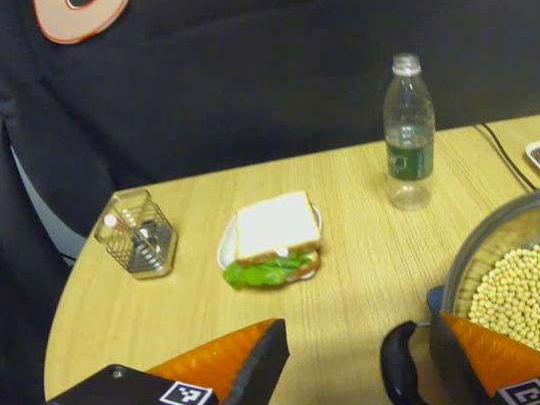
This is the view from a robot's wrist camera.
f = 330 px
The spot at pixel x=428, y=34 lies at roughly 0.401 metres from the camera.
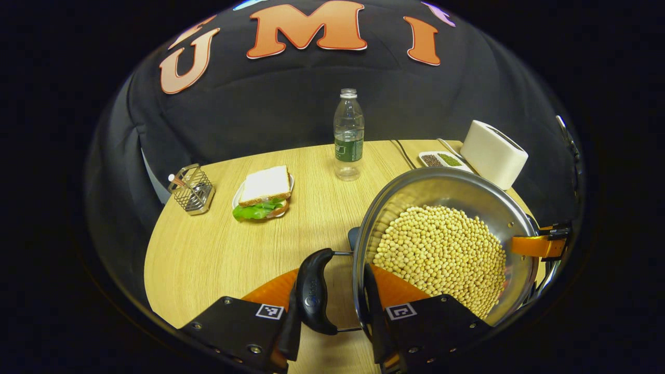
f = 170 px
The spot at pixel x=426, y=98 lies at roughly 0.392 metres from the camera.
